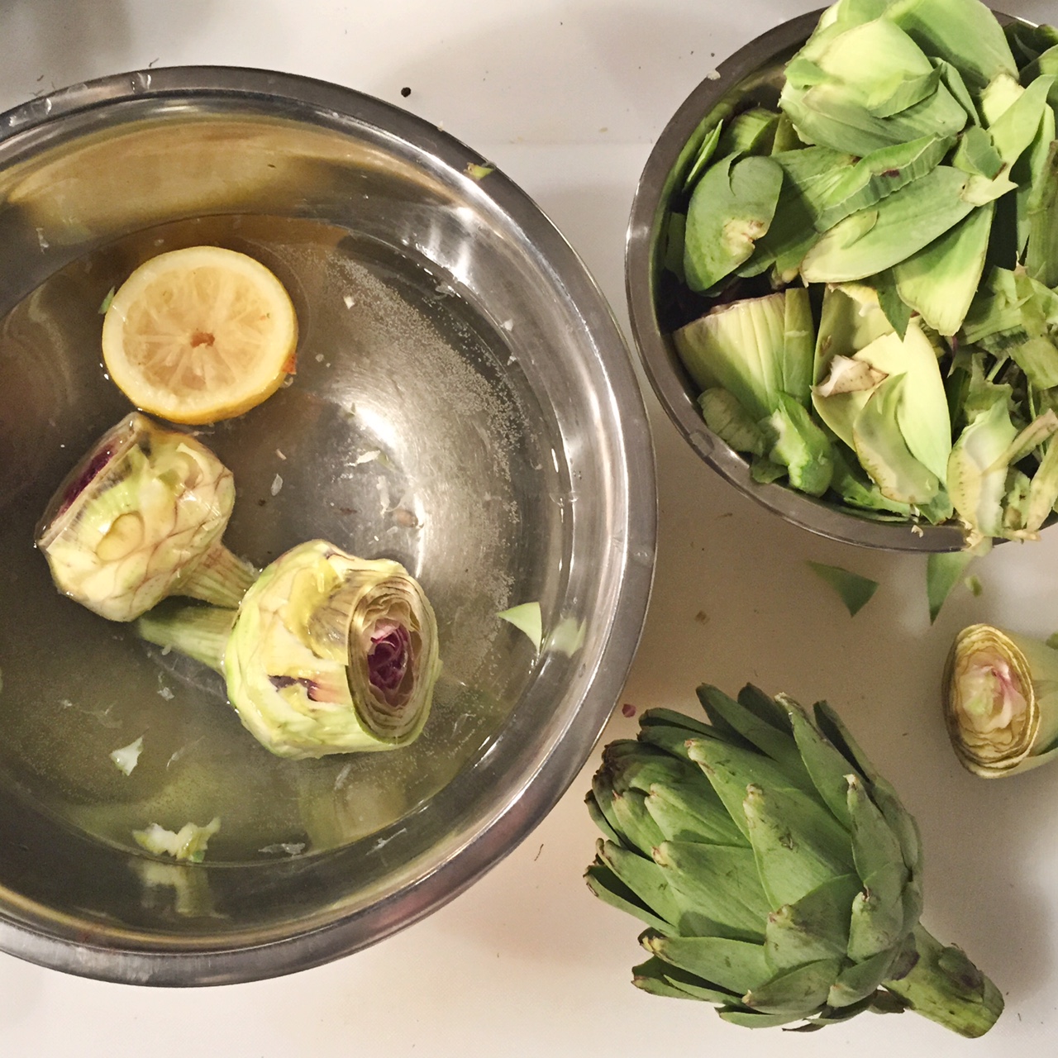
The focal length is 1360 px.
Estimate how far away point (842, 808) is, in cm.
39.2
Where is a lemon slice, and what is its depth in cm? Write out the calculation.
Pixel: (200, 335)
Opposite edges: (102, 350), (295, 318)
Apparent span = sqrt((295 - 102)**2 + (350 - 318)**2) = 196 px
Actual span ~ 6.3 cm
Distance from the camera = focal length * actual span / apparent span = 1360 * 6.3 / 196 = 43.7 cm
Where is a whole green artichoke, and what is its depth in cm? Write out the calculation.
Pixel: (771, 869)
Opposite edges: (612, 743), (978, 1035)
Apparent span = sqrt((978 - 612)**2 + (1035 - 743)**2) = 468 px
Actual span ~ 13.5 cm
Distance from the camera = focal length * actual span / apparent span = 1360 * 13.5 / 468 = 39.2 cm
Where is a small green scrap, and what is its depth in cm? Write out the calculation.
Pixel: (178, 840)
Opposite edges: (136, 842), (219, 828)
Apparent span = sqrt((219 - 136)**2 + (842 - 828)**2) = 84 px
Actual span ~ 2.7 cm
Distance from the camera = focal length * actual span / apparent span = 1360 * 2.7 / 84 = 43.7 cm
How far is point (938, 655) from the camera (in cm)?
46.3
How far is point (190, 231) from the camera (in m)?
0.451
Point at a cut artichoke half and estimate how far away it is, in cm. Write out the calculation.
Pixel: (317, 652)
Opposite edges: (138, 626), (438, 669)
Apparent span = sqrt((438 - 138)**2 + (669 - 626)**2) = 303 px
Actual span ~ 9.5 cm
Distance from the camera = focal length * actual span / apparent span = 1360 * 9.5 / 303 = 42.6 cm
